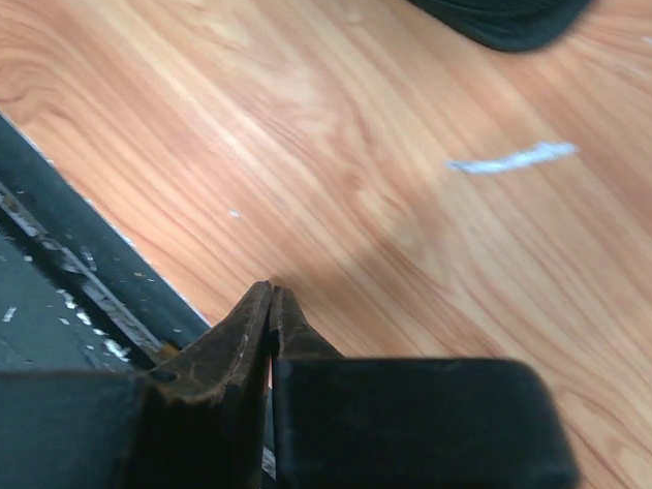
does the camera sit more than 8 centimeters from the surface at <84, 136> yep
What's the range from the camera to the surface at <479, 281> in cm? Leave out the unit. 14.0
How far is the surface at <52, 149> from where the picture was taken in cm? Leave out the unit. 15.3
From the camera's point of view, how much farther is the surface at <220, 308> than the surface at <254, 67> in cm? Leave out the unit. 2.2
